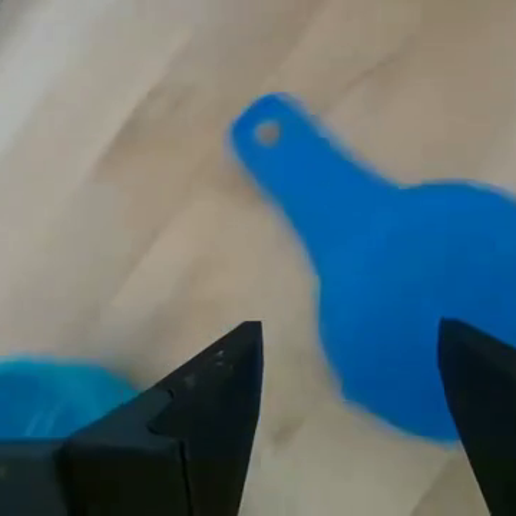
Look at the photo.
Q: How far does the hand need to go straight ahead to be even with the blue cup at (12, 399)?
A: 34 mm
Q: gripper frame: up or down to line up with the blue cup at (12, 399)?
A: down
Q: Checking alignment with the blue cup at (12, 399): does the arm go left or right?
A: left
